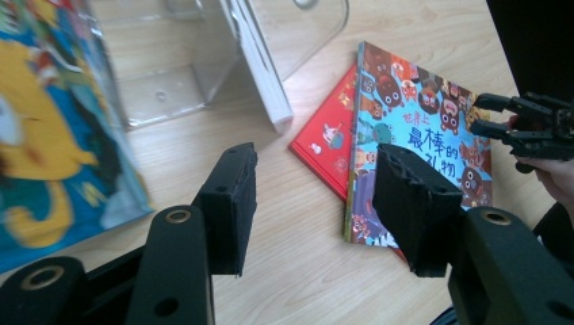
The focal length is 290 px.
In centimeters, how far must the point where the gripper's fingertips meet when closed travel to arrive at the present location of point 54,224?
13.0

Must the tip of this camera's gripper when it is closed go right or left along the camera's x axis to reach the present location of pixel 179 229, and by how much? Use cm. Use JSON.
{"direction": "left", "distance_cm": 3.4}

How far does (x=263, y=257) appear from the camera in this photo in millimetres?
302

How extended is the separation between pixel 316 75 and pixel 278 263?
8.94 inches

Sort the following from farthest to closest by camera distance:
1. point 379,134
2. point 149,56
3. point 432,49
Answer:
point 432,49
point 379,134
point 149,56

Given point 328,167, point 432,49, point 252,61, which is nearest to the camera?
point 252,61

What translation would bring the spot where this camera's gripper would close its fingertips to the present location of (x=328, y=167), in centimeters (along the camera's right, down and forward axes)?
(3.8, 0.3, 22.8)

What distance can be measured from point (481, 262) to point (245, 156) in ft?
0.227

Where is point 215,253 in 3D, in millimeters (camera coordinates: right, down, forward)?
(-19, 25, 80)

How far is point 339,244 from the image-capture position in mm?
343

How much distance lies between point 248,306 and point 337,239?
12.4cm

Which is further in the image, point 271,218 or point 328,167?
point 328,167

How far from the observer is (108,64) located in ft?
0.877

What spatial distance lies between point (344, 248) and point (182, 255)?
31.2 cm

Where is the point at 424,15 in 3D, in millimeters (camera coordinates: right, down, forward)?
(226, -242, 481)

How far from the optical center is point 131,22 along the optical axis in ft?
0.925

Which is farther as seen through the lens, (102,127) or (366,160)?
(366,160)

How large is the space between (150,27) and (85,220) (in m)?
0.208

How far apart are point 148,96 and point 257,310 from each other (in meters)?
0.234

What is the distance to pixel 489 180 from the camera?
0.454 metres

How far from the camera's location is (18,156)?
137 millimetres

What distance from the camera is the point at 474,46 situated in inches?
20.90

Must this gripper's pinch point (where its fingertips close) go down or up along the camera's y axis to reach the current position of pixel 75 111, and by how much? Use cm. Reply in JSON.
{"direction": "up", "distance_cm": 3.6}

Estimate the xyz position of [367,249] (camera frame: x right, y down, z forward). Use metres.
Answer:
(0.099, 0.107, 0.360)

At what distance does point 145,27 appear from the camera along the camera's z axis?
286 mm

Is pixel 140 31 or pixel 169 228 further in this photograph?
pixel 140 31

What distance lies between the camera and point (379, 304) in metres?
0.356
